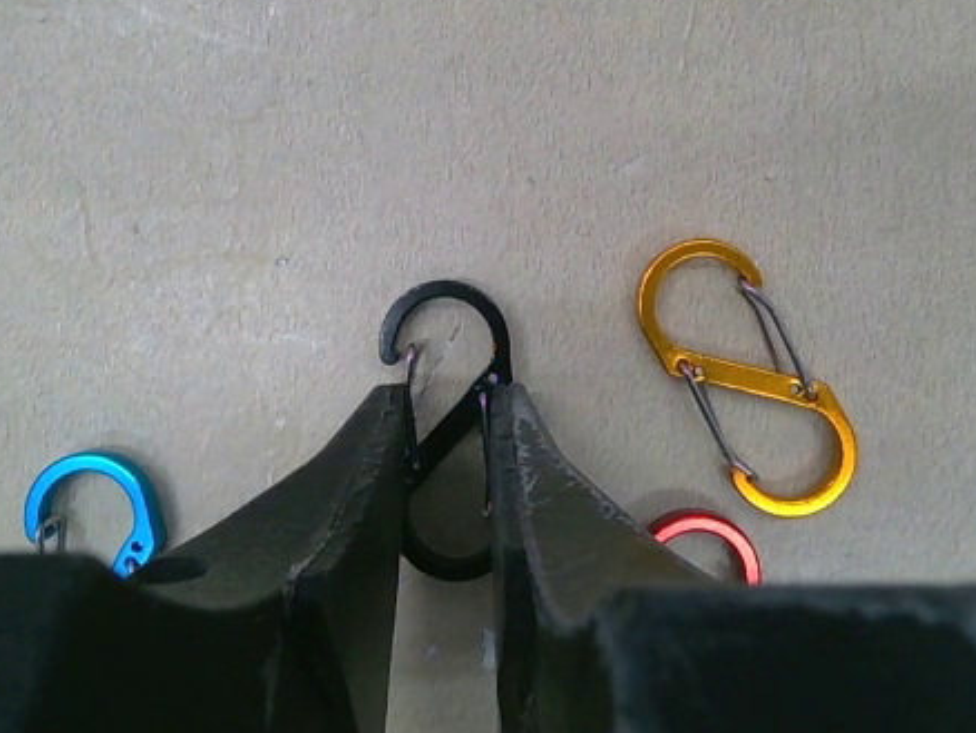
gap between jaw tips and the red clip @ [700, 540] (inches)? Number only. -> 1.9
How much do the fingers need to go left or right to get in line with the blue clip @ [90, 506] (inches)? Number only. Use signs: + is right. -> -2.6
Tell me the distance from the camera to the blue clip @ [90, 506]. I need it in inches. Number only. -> 6.0
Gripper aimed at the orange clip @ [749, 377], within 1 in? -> no
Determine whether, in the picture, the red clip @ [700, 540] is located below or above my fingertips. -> below
